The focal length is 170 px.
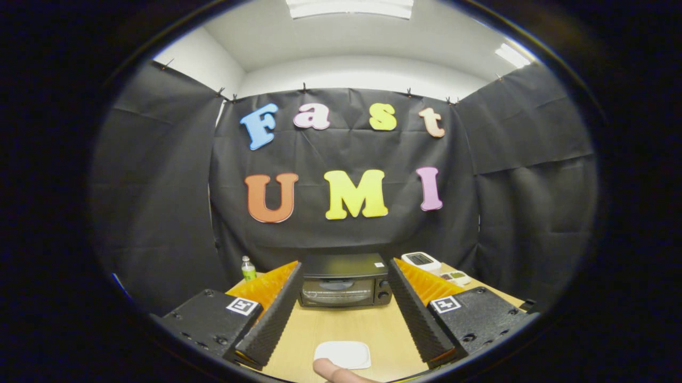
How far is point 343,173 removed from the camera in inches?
38.86

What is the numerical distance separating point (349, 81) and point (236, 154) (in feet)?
3.491

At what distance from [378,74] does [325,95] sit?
0.590 m

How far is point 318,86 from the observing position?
106.9 centimetres

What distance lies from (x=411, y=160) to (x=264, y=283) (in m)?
1.090

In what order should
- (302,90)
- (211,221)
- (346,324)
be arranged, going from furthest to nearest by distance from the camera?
(302,90) → (211,221) → (346,324)

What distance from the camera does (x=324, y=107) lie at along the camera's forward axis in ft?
3.366

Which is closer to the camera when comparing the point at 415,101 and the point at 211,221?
the point at 211,221

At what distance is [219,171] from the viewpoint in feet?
2.819

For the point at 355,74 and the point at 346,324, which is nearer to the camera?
the point at 346,324

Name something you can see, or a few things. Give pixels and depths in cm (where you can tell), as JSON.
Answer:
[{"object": "wooden table", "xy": [346, 325], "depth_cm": 43.1}, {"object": "small green-labelled bottle", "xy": [248, 268], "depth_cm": 58.7}, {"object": "white plate", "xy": [342, 354]}, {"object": "black toaster oven", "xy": [344, 280], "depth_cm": 49.3}]

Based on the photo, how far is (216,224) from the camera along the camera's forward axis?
85.2cm

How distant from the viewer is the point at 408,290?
3.50 inches

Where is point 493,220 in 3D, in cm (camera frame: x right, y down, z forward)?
(98.9, 16.8, 84.2)

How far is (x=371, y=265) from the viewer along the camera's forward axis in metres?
0.579

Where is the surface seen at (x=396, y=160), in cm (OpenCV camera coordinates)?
(31.5, -27.2, 102.4)

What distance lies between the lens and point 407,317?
0.258 ft

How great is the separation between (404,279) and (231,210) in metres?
1.029
